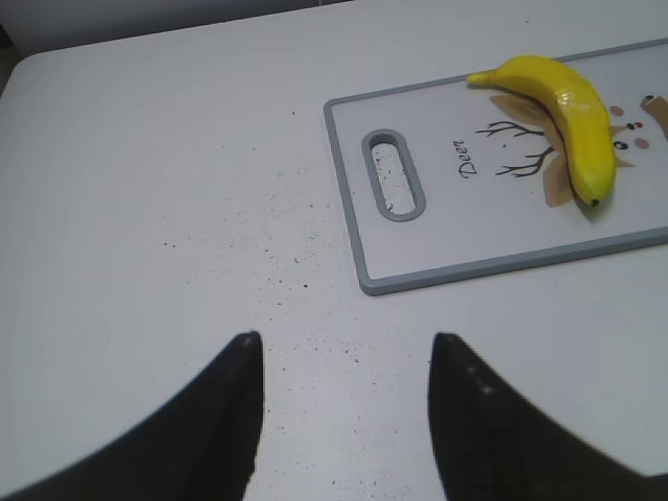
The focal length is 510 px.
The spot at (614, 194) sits forty-one centimetres from the camera.
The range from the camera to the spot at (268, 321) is thirty-eight centimetres.
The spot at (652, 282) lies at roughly thirty-seven centimetres from the camera.
